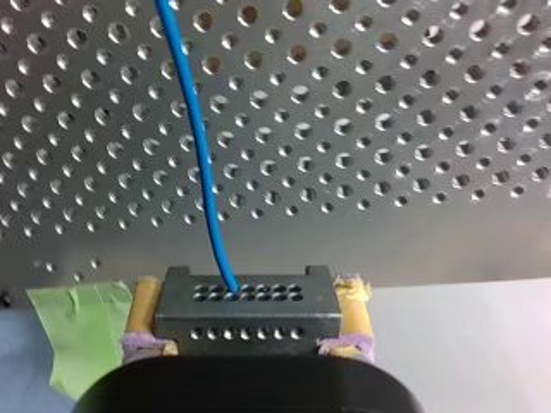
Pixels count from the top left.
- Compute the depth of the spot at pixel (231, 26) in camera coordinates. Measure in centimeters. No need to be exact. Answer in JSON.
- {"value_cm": 23}
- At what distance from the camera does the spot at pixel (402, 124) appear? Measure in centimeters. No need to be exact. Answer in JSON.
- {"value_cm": 26}
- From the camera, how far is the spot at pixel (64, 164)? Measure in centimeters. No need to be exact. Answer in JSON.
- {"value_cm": 28}
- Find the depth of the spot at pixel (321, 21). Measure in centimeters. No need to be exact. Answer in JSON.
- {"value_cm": 23}
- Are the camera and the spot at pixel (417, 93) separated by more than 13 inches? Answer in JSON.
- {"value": false}
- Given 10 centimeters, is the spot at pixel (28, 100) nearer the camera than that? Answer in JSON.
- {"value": false}
